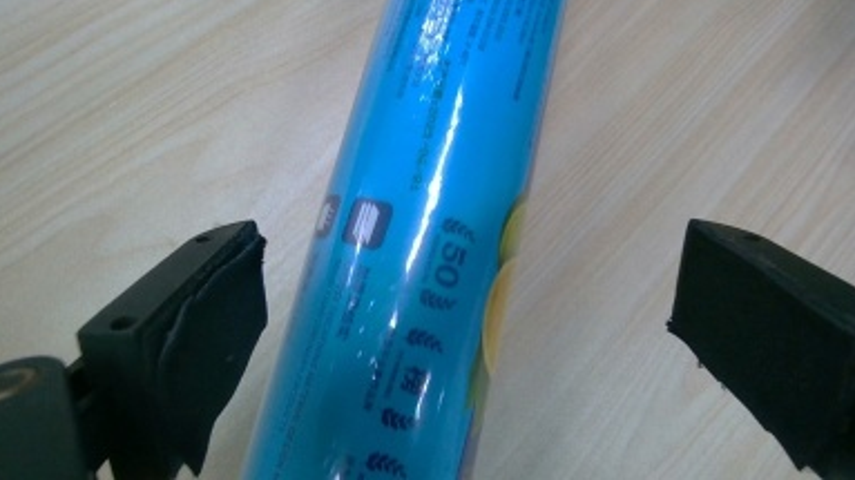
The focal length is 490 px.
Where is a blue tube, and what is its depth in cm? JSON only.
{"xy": [373, 405], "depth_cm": 10.2}
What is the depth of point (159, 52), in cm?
16.7
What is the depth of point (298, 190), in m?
0.168
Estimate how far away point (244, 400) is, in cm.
15.1
